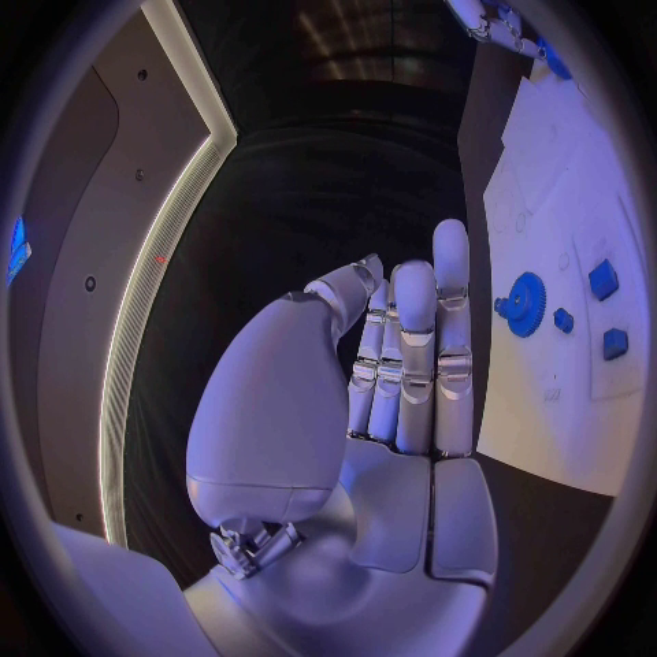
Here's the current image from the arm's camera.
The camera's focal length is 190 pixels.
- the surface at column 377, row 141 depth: 0.868m
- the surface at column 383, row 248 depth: 0.709m
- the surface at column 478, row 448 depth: 0.190m
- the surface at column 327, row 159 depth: 0.899m
